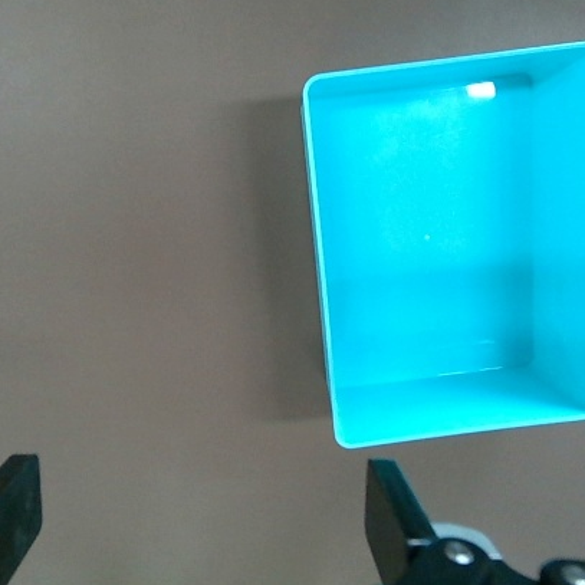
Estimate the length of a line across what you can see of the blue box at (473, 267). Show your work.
Physical span ≈ 31.7 cm
Endpoints: (454, 58), (489, 429)
Span in the image = sqrt((489 - 454)^2 + (429 - 58)^2) = 373 px
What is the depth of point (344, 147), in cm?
53.5
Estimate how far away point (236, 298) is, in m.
0.57
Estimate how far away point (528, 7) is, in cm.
51.3
